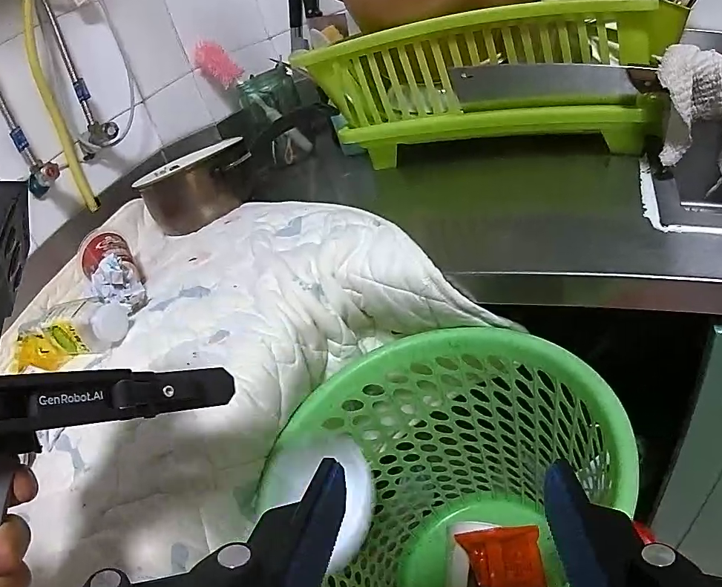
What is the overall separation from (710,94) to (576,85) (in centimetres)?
13.3

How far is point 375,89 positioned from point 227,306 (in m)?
0.307

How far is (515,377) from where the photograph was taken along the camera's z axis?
0.364m

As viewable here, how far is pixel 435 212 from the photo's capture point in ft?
1.434

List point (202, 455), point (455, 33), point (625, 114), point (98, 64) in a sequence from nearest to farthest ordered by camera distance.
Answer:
point (202, 455) < point (625, 114) < point (455, 33) < point (98, 64)

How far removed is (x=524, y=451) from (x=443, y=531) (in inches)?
5.95

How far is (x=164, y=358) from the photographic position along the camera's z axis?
383 mm

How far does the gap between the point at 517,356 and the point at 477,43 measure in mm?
323

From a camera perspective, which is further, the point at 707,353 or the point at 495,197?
the point at 495,197

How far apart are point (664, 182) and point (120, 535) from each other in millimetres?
529

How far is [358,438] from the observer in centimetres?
40.2

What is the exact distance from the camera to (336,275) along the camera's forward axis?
0.394m

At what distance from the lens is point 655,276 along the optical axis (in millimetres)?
270

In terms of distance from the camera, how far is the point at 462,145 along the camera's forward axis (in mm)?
570

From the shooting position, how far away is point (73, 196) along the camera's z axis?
673 mm

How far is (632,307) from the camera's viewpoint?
0.949 feet

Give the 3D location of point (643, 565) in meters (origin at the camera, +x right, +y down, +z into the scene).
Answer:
(0.049, 0.048, 0.059)

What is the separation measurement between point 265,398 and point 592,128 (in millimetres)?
414

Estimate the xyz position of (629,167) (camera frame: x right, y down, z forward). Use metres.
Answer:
(0.269, -0.141, 0.402)

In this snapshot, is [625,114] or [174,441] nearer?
[174,441]

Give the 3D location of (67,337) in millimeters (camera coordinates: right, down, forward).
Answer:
(-349, 37, 458)

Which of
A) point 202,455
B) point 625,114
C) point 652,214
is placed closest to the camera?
point 202,455

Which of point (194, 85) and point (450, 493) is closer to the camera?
point (450, 493)
